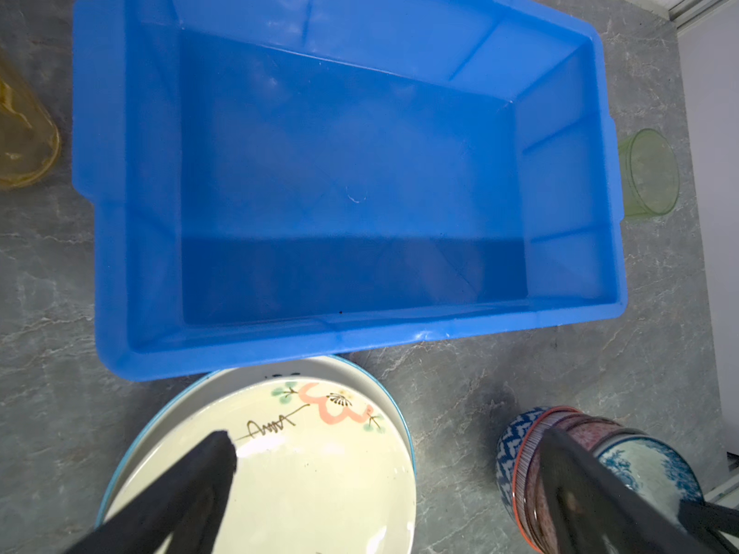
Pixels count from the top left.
Q1. In the picture, do the jaws of the gripper sit to the left or to the right of the blue plastic bin at <348, 171>?
A1. right

Q2. Quick one: left or right to back the gripper off from the green cup?
A2. left

